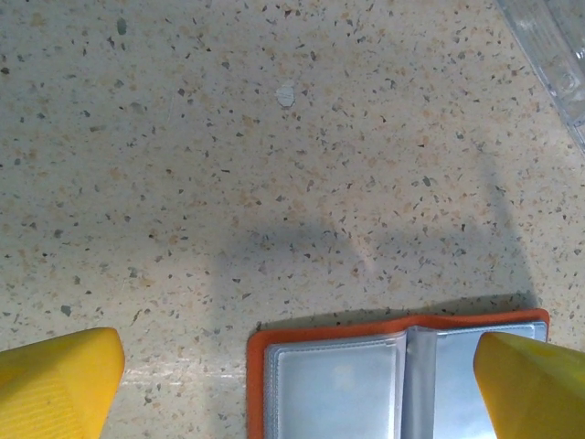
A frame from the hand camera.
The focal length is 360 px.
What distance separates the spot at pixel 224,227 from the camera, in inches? Depth: 5.6 inches.
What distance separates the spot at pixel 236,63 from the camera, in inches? Depth: 5.4 inches.
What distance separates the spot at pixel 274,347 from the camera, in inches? Depth: 5.7 inches.
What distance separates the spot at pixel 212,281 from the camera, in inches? Depth: 5.6 inches.
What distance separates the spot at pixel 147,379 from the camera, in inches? Depth: 5.5 inches.
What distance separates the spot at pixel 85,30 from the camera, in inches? Depth: 4.9 inches.
